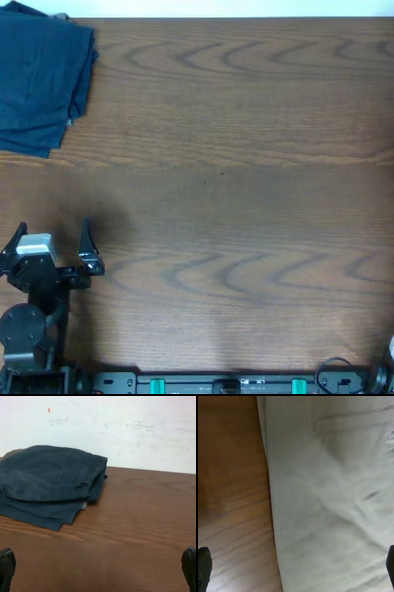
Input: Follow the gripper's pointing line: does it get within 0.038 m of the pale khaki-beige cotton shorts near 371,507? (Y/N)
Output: N
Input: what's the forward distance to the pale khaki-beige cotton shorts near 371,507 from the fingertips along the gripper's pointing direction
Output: 0.078 m
